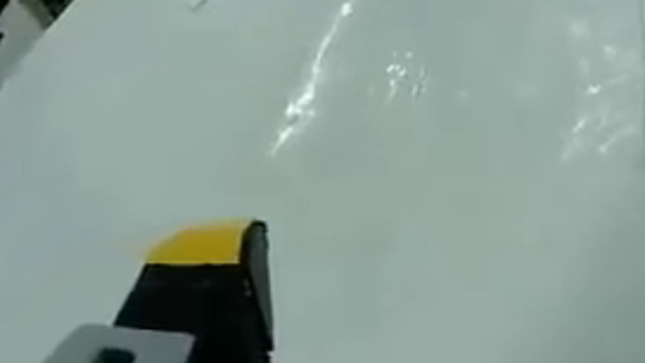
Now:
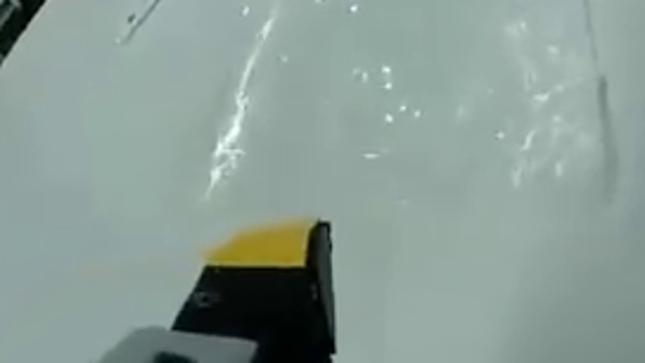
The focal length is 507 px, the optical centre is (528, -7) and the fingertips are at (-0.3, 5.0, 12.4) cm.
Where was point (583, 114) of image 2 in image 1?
[630, 106]
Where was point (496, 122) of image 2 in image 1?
[550, 109]
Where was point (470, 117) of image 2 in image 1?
[526, 104]
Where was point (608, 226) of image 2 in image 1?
out of view
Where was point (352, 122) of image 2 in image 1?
[416, 100]
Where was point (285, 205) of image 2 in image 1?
[349, 166]
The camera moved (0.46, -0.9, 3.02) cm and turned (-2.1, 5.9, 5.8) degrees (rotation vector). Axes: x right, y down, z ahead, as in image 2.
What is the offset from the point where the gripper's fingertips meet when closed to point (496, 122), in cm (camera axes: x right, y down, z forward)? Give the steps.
Same point in image 1: (550, 109)
Lens distortion: small
Without the rotation = (550, 109) rotated by (2.1, -5.9, -5.8) degrees = (508, 89)
Shift in y = 89 - 122 = -33 px
Pixels from centre = 89 - (-7) = 96 px
Depth = (focal length · move down - pixels from centre · move ahead) / shift = (507 · (-0.9) - 96 · 3.02) / (-33) = (-456.3 - 289.92) / (-33) = -746.22 / (-33) = 22.6 cm
Right of the camera ≈ -1.5 cm
Down from the camera ≈ 5.9 cm
From the fingertips = (right, down, depth) - fingertips = (-1.5, 5.9, 22.6) - (-0.3, 5.0, 12.4) = (-1.2, 0.9, 10.2) cm
Between the fingers? no
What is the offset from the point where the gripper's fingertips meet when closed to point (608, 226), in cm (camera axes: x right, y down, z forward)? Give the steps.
Same point in image 1: out of view, so can't triangulate
Depth by eye ≈ 17.2 cm
Right of the camera ≈ 2.9 cm
Down from the camera ≈ 8.6 cm
From the fingertips = (right, down, depth) - fingertips = (2.9, 8.6, 17.2) - (-0.3, 5.0, 12.4) = (3.2, 3.6, 4.8) cm
Between the fingers? no
